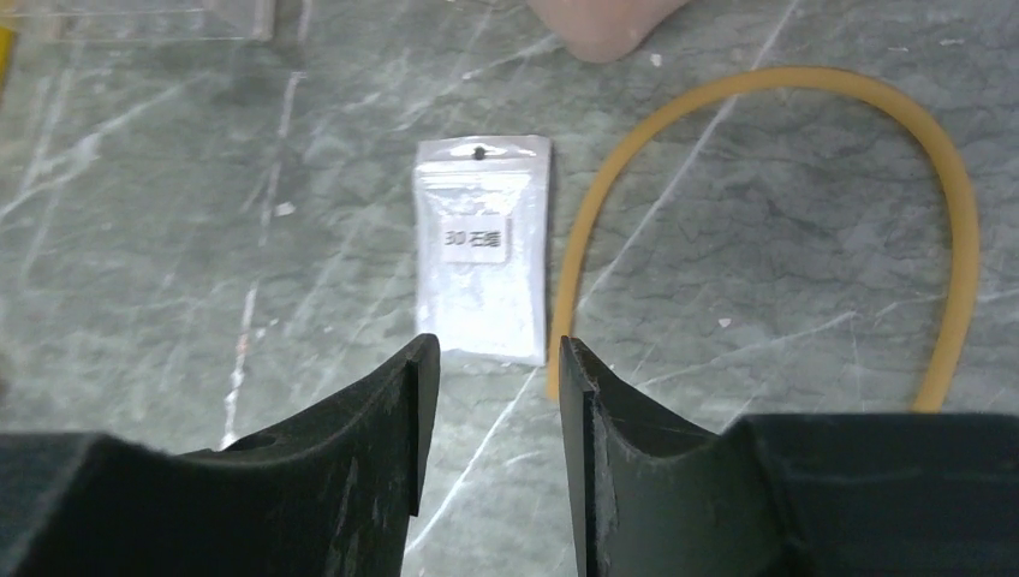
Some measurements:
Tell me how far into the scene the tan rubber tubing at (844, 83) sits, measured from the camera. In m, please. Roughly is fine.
0.19m
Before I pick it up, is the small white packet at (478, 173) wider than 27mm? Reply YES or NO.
YES
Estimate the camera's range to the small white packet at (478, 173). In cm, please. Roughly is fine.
22cm
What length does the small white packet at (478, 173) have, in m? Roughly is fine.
0.09m
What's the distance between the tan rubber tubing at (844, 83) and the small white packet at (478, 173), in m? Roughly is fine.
0.14m
